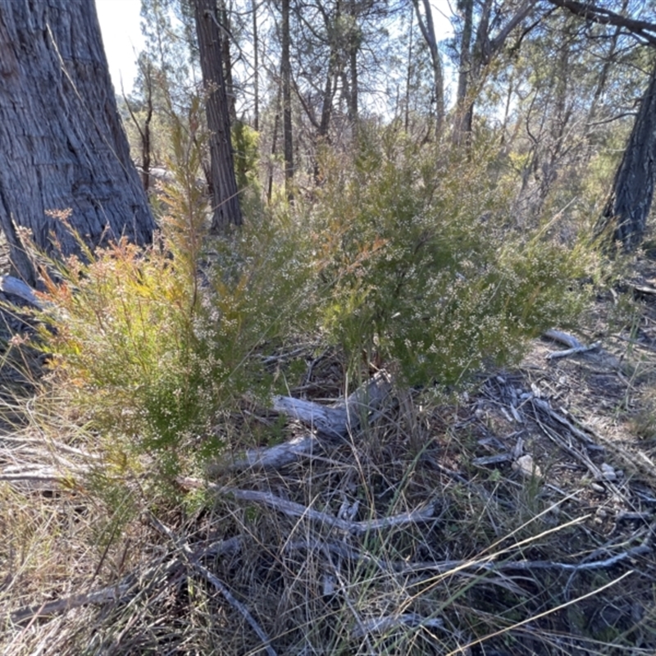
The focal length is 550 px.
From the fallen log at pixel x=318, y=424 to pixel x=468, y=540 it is 0.63 metres.
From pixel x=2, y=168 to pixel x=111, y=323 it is 1.41 metres.
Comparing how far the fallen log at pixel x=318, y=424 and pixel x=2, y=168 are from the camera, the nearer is the fallen log at pixel x=318, y=424.
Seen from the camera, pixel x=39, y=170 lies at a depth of 2.41 metres.
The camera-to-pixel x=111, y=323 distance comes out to 1.52 metres.
